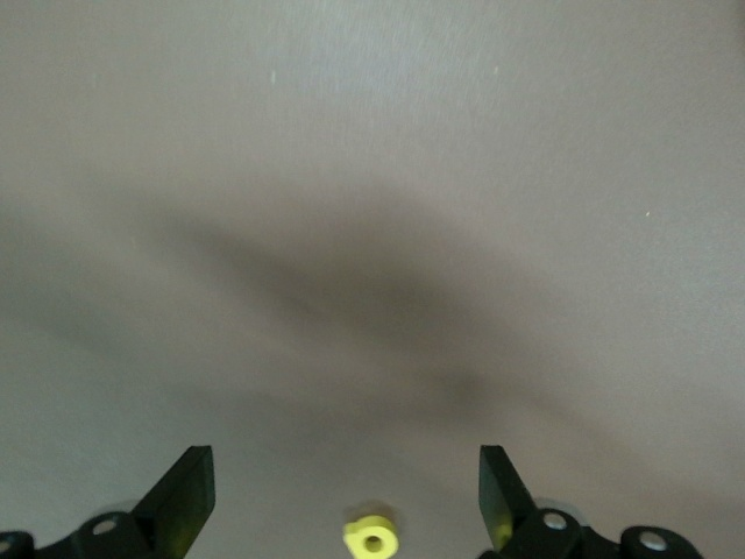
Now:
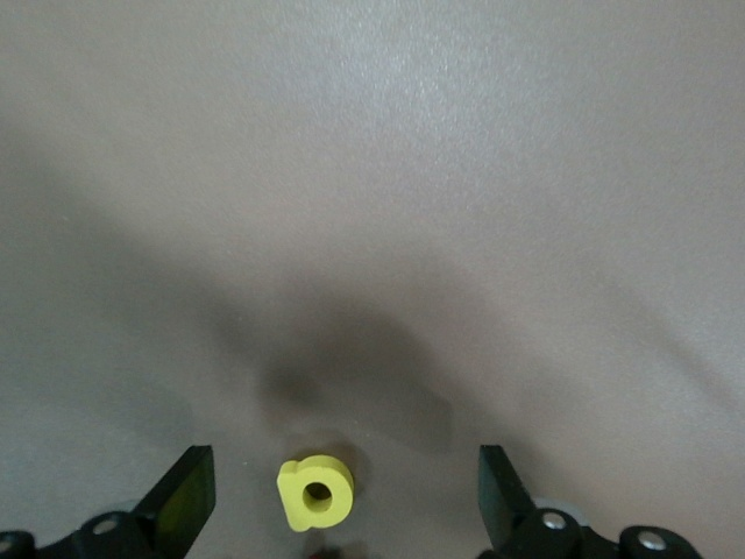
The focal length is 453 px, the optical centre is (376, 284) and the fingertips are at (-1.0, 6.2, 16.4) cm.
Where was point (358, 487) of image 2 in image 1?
[400, 531]
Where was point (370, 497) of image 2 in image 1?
[409, 534]
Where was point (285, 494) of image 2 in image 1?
[352, 546]
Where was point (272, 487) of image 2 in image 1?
[342, 539]
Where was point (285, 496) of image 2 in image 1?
[352, 547]
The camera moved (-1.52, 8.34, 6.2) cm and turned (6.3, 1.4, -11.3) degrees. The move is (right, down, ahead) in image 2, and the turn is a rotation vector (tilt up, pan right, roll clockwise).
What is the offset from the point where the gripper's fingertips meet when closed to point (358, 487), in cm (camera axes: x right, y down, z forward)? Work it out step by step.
In image 1: (400, 531)
Lens distortion: small
Corrected for the turn = (400, 531) rotated by (-6.3, -1.4, 11.3) degrees = (333, 599)
Parallax in y = 599 - 487 = 112 px
Pixels from centre = 599 - 284 = 315 px
Depth = (focal length * move down - pixels from centre * move ahead) / parallax = (453 * 8.34 - 315 * 6.2) / 112 = (3778.02 - 1953) / 112 = 1825.02 / 112 = 16.3 cm
Right of the camera = (x - centre x) * depth / focal length = (358 - 376) * 16.3 / 453 = -0.6 cm
Down from the camera = (y - centre y) * depth / focal length = (487 - 284) * 16.3 / 453 = 7.3 cm
Offset = (right, down, depth) - fingertips = (-0.6, 7.3, 16.3) - (-1.0, 6.2, 16.4) = (0.4, 1.1, -0.1) cm
Would the fingertips close on that exact spot? maybe
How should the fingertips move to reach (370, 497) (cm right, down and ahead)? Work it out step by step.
In image 1: (409, 534)
Lens distortion: small
Corrected for the turn = (409, 534) rotated by (-6.3, -1.4, 11.3) degrees = (342, 604)
Parallax in y = 604 - 497 = 107 px
Pixels from centre = 604 - 284 = 320 px
Depth = (focal length * move down - pixels from centre * move ahead) / parallax = (453 * 8.34 - 320 * 6.2) / 107 = (3778.02 - 1984) / 107 = 1794.02 / 107 = 16.8 cm
Right of the camera = (x - centre x) * depth / focal length = (370 - 376) * 16.8 / 453 = -0.2 cm
Down from the camera = (y - centre y) * depth / focal length = (497 - 284) * 16.8 / 453 = 7.9 cm
Offset = (right, down, depth) - fingertips = (-0.2, 7.9, 16.8) - (-1.0, 6.2, 16.4) = (0.8, 1.7, 0.4) cm
Would the fingertips close on that exact spot? maybe
